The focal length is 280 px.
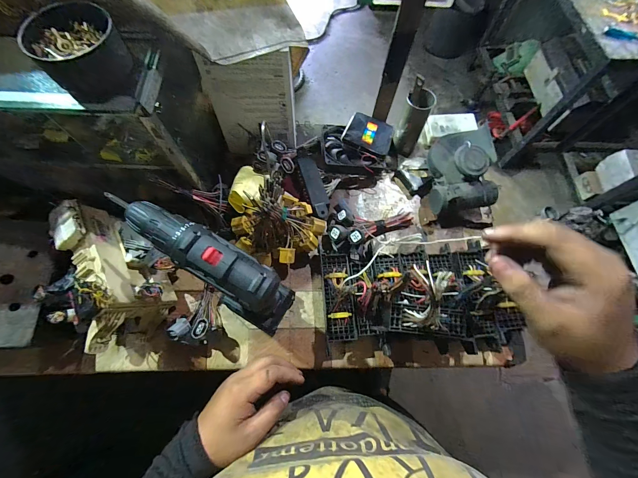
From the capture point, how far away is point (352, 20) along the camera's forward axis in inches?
80.70

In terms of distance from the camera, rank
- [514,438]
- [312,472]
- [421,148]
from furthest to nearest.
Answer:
[514,438] → [421,148] → [312,472]

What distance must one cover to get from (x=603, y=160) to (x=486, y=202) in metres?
1.402

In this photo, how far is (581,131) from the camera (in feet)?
4.528

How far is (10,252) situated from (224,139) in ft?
1.175

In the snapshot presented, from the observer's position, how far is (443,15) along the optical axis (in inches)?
70.73

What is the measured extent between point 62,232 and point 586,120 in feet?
6.486

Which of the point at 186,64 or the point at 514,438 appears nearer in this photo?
the point at 186,64

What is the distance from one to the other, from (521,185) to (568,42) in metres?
0.728

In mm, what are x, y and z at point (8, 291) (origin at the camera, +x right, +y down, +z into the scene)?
(-432, 73, 386)

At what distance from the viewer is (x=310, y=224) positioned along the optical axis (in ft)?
1.551

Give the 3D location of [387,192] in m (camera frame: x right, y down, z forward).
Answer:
(0.139, -0.094, 0.562)

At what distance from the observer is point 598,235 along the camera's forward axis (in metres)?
1.331

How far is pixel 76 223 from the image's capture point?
373 millimetres

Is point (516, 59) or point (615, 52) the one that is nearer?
point (615, 52)

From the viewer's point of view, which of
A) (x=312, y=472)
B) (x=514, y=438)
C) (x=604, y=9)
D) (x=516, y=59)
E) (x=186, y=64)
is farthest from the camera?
(x=516, y=59)

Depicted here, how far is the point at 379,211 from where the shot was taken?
0.546 meters

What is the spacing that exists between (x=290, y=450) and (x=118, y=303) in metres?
0.275

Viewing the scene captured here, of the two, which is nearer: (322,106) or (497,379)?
(497,379)

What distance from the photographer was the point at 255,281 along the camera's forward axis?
0.931ft

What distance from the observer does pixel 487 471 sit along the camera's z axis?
105.0 cm

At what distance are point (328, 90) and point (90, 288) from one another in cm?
184.4

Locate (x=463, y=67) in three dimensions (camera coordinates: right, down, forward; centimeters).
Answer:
(91.3, -108.8, 175.2)
